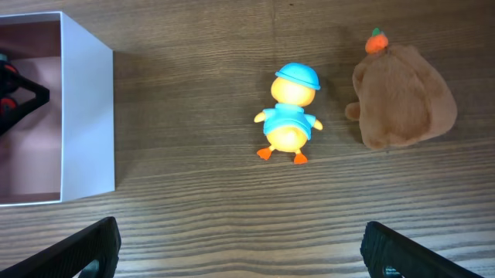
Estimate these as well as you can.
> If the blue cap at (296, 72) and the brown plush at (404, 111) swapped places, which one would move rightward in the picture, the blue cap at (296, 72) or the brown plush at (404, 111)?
the blue cap
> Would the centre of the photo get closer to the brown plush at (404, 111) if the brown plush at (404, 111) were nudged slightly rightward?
no
